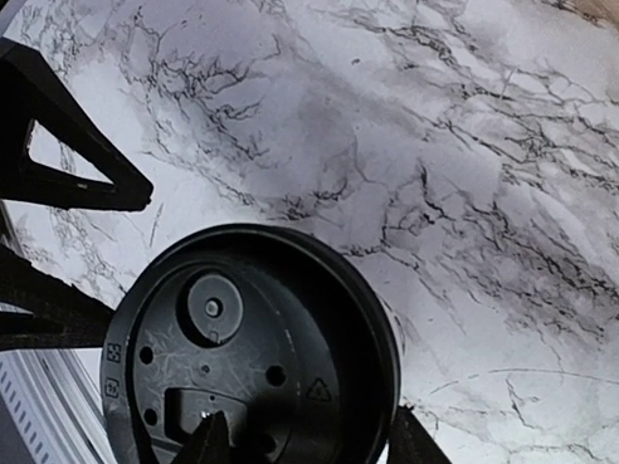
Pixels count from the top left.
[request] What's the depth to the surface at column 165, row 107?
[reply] Approximately 11.1 inches.
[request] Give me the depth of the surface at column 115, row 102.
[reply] Approximately 11.9 inches.
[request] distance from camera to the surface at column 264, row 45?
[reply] Approximately 10.2 inches.
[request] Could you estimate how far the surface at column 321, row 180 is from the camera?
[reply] Approximately 9.1 inches.
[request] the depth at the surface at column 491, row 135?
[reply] Approximately 7.9 inches.
